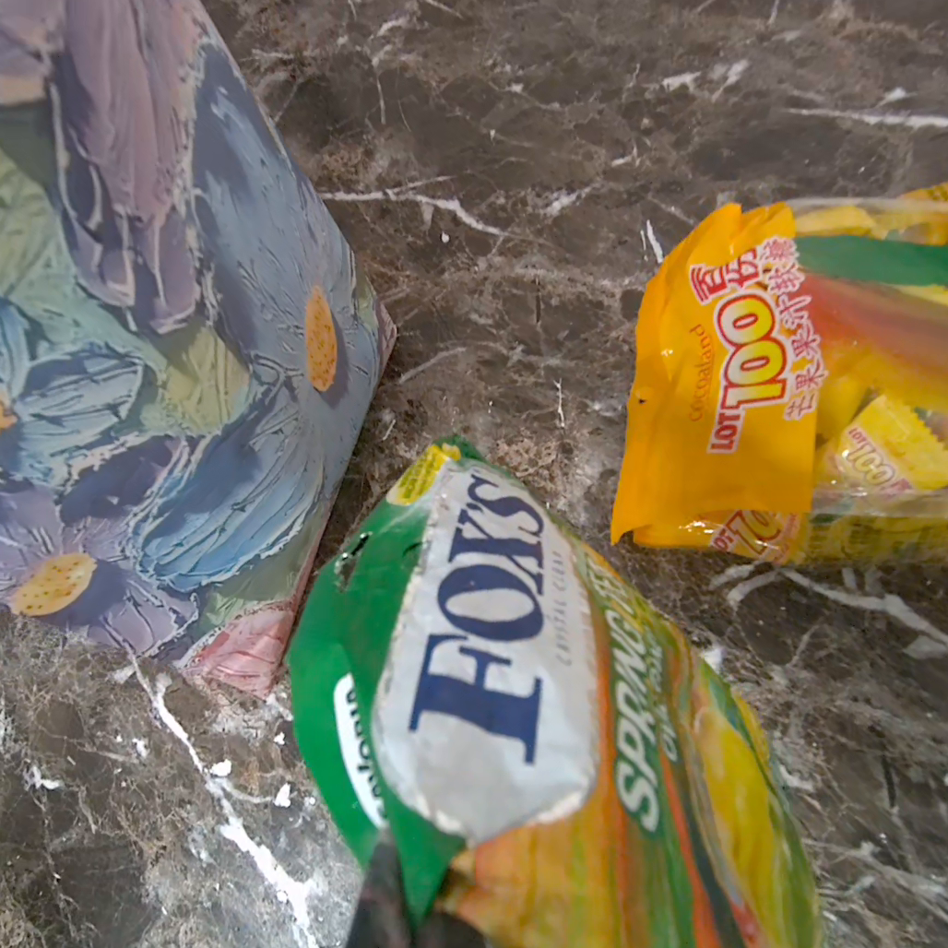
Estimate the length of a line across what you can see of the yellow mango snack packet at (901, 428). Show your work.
True size ≈ 12.3 cm
Edges: (864, 200), (922, 558)
Size in the image = sqrt((922 - 864)^2 + (558 - 200)^2) = 363 px
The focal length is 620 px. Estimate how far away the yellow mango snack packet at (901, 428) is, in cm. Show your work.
Distance from the camera = focal length * true size / size in the image = 620 * 12.3 / 363 = 21.0 cm
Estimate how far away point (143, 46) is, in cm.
12.8
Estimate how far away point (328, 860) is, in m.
0.29
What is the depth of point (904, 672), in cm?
23.4
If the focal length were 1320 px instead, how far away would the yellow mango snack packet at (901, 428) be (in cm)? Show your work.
Distance from the camera = focal length * true size / size in the image = 1320 * 12.3 / 363 = 44.7 cm
